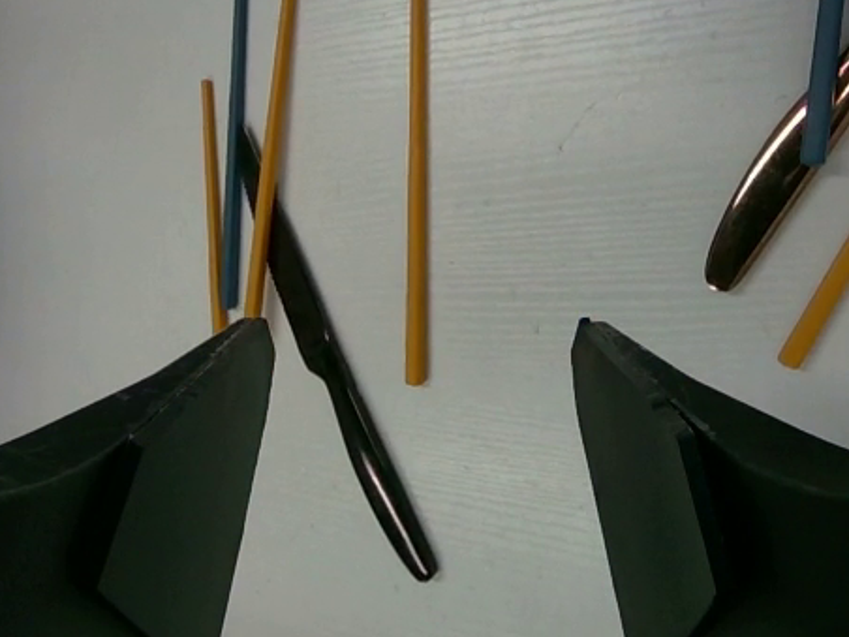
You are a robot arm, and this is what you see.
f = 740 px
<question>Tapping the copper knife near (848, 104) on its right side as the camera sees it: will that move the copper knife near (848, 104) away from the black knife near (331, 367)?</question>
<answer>no</answer>
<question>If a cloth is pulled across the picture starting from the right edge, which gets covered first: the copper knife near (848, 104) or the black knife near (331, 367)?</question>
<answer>the copper knife</answer>
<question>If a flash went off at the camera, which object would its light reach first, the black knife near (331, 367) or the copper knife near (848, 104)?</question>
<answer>the copper knife</answer>
